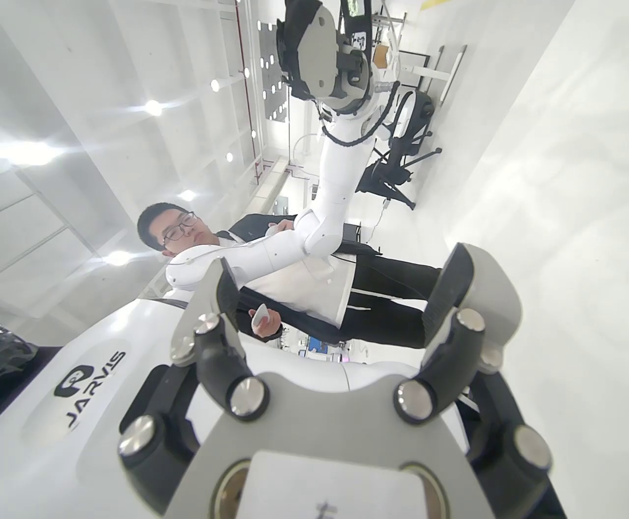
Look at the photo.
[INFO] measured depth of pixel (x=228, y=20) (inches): 170.2
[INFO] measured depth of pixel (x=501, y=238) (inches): 14.5
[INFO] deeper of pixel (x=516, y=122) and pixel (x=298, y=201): pixel (x=298, y=201)
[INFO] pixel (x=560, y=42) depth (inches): 12.8
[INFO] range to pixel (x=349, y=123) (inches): 13.1
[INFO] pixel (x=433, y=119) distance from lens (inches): 98.6
